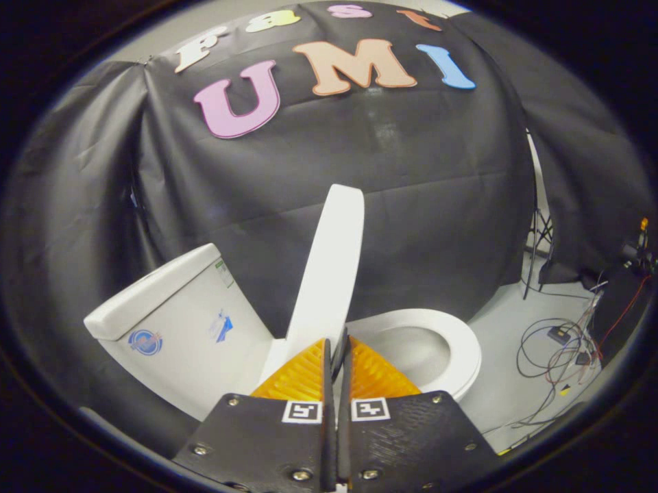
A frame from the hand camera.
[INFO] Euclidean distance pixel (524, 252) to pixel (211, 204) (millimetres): 1483
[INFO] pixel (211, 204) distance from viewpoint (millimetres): 669
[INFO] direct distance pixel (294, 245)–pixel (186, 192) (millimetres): 437
